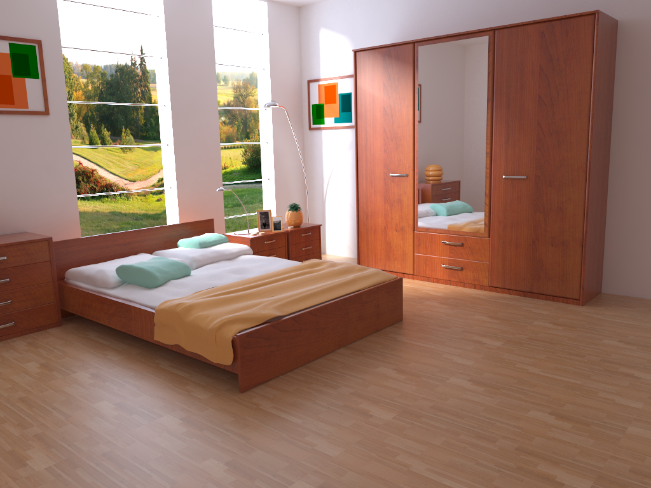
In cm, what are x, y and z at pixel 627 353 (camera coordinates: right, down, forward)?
(166, 60, 311)

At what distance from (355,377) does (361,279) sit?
84 cm

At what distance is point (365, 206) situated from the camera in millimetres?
5124

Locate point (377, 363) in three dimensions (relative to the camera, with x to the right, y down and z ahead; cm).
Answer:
(28, 65, 306)

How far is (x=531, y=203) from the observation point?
13.5ft

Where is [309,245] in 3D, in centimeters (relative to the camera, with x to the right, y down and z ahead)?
(-15, 1, 530)

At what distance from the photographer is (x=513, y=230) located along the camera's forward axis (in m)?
4.25

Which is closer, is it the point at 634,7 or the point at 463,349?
the point at 463,349

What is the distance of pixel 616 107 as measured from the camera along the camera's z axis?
13.4ft

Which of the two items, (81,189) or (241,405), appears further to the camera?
(81,189)

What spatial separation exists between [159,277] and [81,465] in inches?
61.6

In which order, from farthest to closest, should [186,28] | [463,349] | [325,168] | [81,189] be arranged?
[81,189]
[325,168]
[186,28]
[463,349]

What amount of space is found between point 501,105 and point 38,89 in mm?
3340

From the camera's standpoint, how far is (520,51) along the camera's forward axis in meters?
4.02

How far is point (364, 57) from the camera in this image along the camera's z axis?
489 cm

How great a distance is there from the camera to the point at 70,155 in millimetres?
4218

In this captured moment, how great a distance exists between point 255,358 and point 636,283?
3.00 meters

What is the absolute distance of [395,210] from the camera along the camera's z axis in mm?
4919

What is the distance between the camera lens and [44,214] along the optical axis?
4110 mm

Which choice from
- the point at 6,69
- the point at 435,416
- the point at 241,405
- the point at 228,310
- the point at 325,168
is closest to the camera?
the point at 435,416

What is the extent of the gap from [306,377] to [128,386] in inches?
35.5

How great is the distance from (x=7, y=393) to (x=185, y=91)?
2.98m

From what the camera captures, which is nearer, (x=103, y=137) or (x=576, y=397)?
(x=576, y=397)
